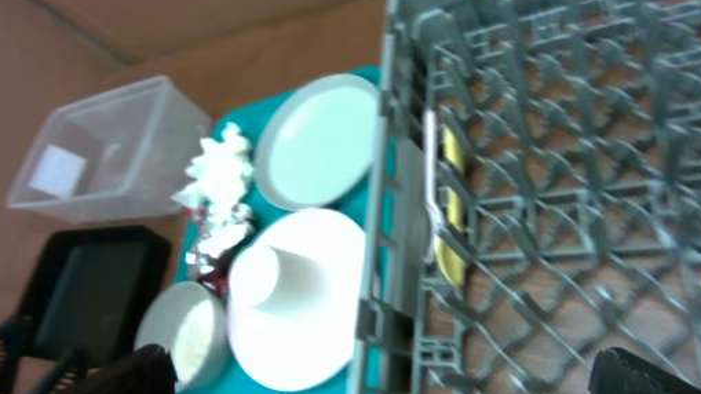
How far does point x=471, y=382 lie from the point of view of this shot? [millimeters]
349 millimeters

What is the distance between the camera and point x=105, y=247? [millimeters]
719 millimeters

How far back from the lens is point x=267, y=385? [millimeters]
442 millimeters

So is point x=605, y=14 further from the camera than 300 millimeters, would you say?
yes

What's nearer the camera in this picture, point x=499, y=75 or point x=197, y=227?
point x=499, y=75

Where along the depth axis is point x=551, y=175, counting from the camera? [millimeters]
381 millimeters

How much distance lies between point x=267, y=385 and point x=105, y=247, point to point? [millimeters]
421 millimeters

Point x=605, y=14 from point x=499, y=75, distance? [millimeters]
112 millimeters

